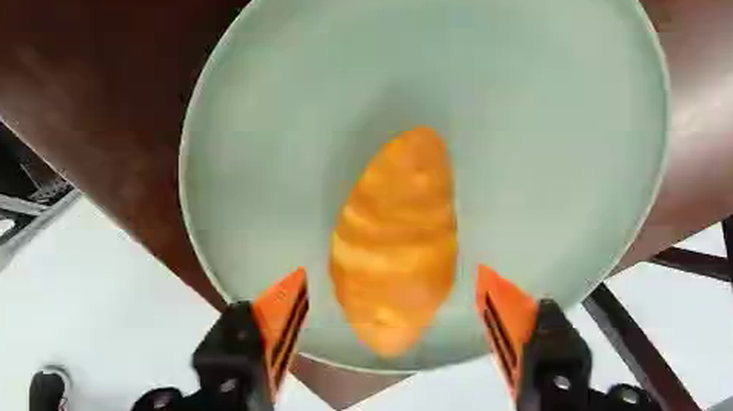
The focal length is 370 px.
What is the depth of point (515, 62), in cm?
17.5
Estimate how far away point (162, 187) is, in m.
0.18
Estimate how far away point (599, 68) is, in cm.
18.0
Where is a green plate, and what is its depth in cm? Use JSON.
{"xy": [547, 42], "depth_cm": 17.2}
